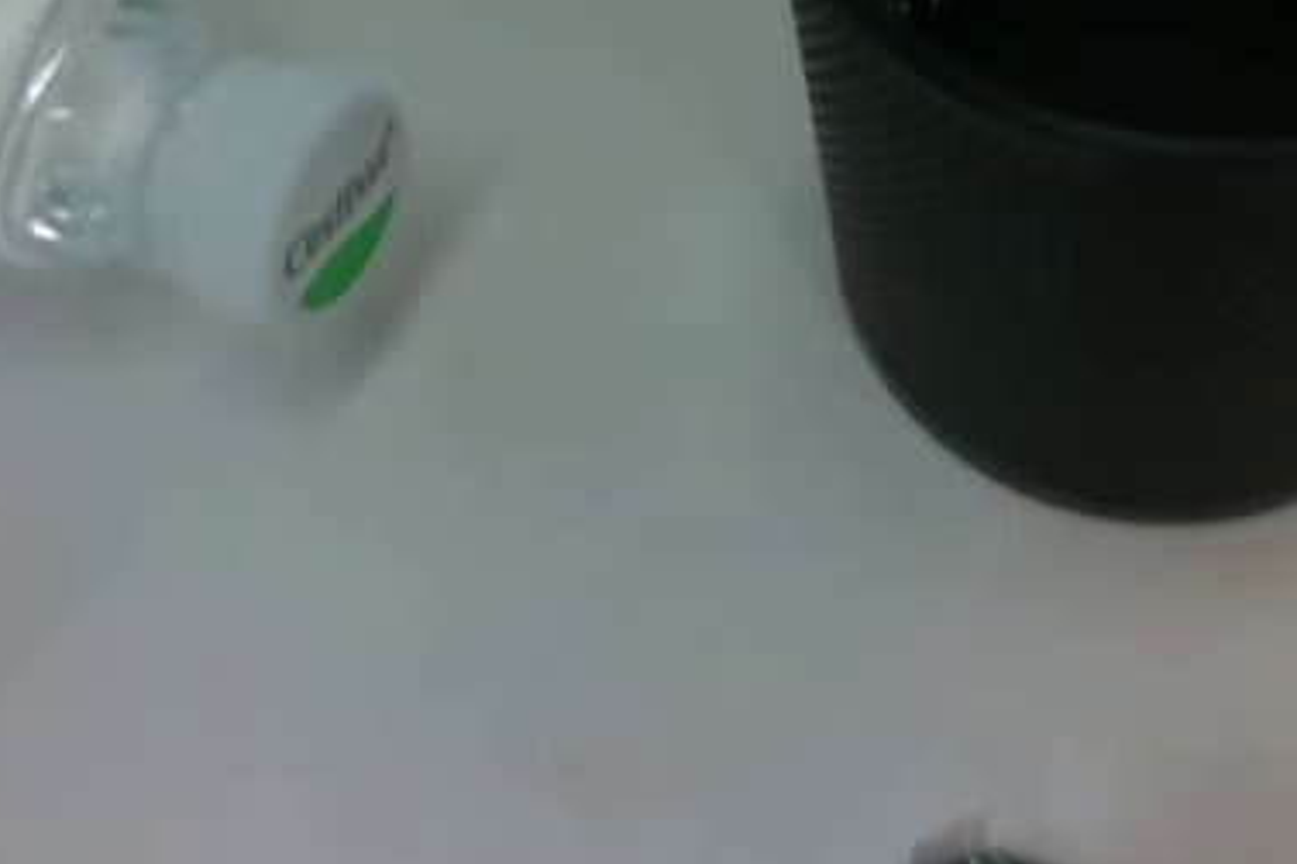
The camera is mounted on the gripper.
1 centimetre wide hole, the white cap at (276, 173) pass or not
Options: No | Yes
No

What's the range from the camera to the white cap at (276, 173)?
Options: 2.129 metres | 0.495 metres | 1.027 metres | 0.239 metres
0.239 metres

